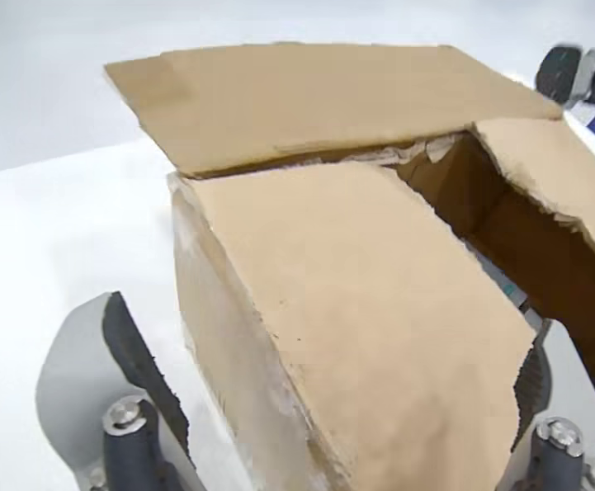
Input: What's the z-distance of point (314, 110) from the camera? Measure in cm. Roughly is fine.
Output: About 21 centimetres from the camera.
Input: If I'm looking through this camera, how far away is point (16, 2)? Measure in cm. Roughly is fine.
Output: That's 178 centimetres.
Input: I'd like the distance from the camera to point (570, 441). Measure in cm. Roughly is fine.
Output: Around 7 centimetres.
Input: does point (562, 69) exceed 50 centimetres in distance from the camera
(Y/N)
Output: N
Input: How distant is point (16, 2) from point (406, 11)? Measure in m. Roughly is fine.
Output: It comes to 2.14 metres.
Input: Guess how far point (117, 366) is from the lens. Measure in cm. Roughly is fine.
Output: I'd say 8 centimetres.
